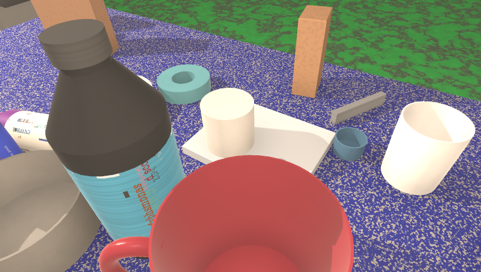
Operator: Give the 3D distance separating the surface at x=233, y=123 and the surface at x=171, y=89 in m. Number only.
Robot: 0.146
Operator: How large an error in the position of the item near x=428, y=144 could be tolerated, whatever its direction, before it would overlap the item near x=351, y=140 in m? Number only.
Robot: 0.019
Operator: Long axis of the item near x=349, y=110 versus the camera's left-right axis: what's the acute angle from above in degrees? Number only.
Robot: 28
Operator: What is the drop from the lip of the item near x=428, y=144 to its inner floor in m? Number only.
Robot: 0.059
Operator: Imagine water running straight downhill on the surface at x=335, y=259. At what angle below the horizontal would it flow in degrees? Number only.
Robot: 87
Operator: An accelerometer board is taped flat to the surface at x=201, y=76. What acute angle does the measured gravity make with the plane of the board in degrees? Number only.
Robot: 90
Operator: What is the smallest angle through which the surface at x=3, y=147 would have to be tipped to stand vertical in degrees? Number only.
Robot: 0
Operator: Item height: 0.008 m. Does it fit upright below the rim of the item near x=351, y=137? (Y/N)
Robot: Y
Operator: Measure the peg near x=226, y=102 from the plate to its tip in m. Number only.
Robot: 0.049
